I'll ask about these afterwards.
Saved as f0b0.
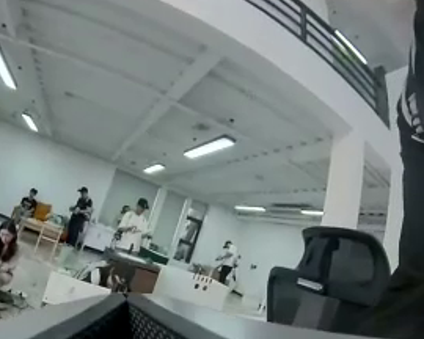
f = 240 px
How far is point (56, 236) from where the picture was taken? 3.73 m
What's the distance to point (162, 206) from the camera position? 4.62 m
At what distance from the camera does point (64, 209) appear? 3.99 m
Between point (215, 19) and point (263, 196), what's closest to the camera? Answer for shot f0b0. point (215, 19)
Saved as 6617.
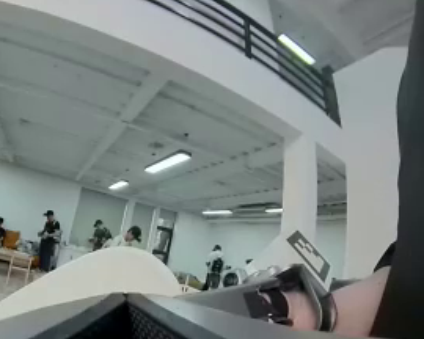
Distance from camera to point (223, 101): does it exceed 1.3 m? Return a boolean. true
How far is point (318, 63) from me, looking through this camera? 4.00 m
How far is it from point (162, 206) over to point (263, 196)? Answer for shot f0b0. 2.00 m
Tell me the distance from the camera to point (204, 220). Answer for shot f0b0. 4.78 m
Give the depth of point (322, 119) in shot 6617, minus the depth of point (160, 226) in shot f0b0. -1.74 m
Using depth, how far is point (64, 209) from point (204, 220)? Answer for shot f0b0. 2.84 m
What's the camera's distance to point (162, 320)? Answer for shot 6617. 0.08 m
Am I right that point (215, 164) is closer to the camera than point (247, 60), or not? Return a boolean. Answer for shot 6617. false
